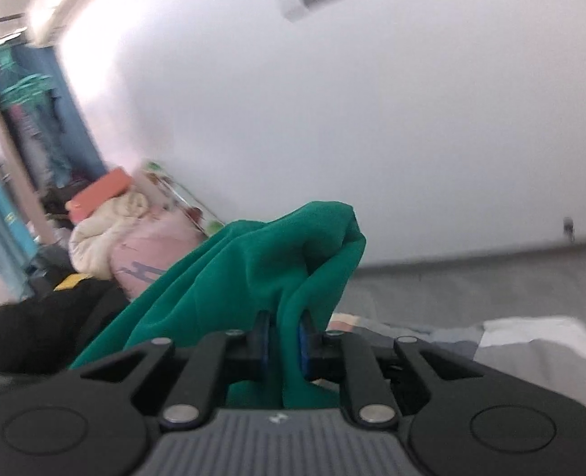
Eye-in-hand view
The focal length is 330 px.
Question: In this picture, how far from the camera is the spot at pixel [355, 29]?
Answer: 98.1 centimeters

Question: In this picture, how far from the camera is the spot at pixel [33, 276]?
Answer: 111.9 centimeters

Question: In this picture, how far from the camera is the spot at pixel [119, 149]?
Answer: 172.1 centimeters

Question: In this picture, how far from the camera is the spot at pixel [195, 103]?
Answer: 138.4 centimeters

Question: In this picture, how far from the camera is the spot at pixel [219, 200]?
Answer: 163.0 centimeters

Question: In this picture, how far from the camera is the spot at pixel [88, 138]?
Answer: 169.1 centimeters

